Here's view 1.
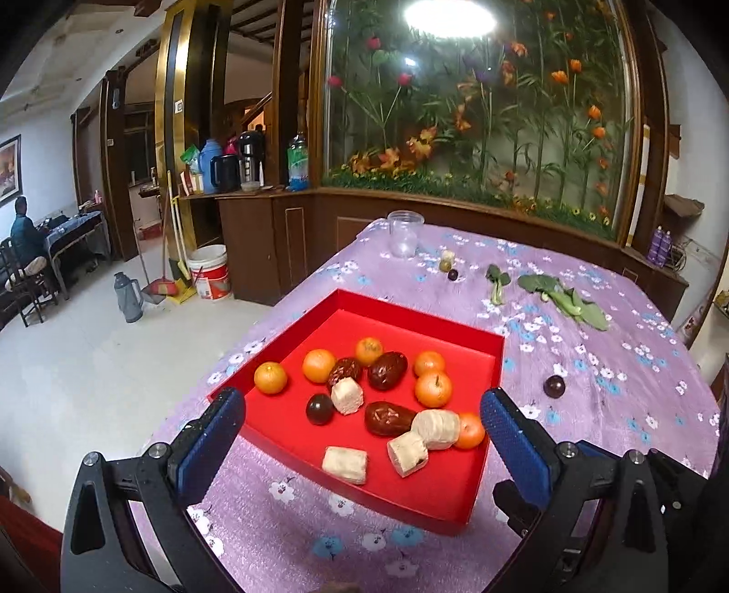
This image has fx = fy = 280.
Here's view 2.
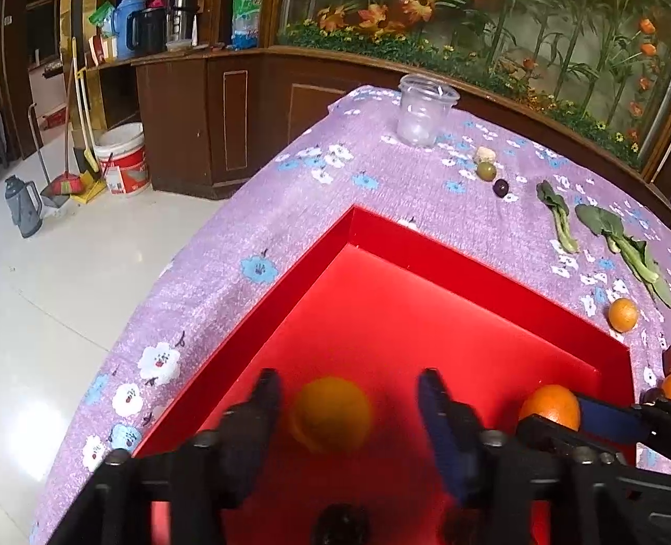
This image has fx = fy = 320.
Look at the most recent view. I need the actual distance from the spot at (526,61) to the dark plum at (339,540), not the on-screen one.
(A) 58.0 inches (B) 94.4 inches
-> (A)
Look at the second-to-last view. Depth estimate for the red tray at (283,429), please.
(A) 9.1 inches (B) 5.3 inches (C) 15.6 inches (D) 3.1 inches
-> (A)
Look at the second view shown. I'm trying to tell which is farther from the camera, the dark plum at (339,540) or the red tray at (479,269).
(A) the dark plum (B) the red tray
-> (B)
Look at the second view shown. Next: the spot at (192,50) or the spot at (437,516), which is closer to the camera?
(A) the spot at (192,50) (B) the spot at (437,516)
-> (B)
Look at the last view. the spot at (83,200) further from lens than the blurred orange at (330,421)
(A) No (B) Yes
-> (B)
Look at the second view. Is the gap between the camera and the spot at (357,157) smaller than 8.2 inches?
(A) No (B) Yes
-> (A)
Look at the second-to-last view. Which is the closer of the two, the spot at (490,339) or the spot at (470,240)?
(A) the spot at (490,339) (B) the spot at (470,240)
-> (A)
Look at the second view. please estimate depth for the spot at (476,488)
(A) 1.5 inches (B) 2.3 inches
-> (B)
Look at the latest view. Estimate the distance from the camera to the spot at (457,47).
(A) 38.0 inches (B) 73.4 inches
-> (A)
